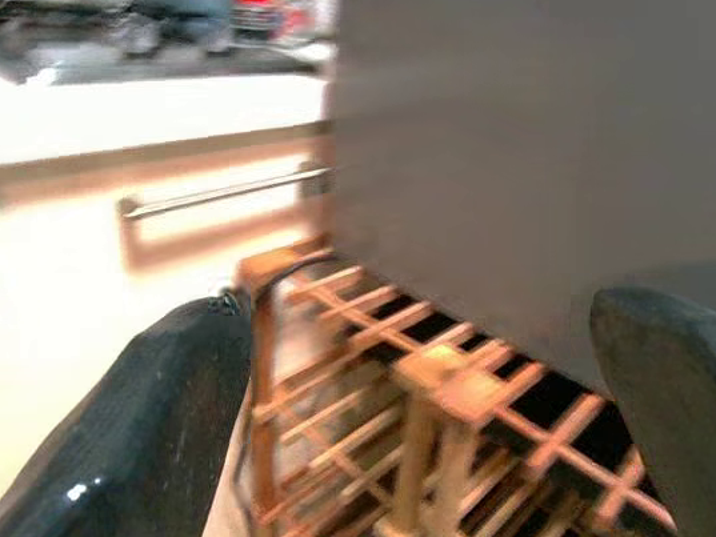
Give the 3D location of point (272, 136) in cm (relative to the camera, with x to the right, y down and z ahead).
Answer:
(-7.8, -12.2, 50.5)

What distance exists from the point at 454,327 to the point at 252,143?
24.4cm

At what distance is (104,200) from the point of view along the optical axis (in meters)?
0.425

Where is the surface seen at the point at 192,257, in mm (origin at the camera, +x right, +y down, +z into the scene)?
(-148, -9, 498)

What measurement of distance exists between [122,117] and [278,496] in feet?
1.657

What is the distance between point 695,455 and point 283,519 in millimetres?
731

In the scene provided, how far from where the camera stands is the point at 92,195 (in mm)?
417

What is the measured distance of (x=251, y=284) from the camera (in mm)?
528

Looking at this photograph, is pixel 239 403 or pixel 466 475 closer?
pixel 239 403

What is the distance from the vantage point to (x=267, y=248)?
55.2cm

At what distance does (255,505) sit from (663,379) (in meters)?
0.702

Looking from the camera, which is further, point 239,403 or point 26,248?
point 26,248

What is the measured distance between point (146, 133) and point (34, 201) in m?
0.091

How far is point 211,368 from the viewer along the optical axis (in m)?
0.080

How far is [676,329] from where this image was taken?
0.075 metres

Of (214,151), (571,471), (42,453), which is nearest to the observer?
(42,453)

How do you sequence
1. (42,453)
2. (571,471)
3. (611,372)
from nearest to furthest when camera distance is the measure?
1. (42,453)
2. (611,372)
3. (571,471)

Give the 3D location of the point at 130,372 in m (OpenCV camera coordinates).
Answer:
(-0.028, 0.013, 0.070)

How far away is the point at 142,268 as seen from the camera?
18.45 inches

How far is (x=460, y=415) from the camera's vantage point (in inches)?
14.68

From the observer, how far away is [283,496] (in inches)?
28.06

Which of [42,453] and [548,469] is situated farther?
[548,469]

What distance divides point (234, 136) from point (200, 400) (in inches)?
17.12
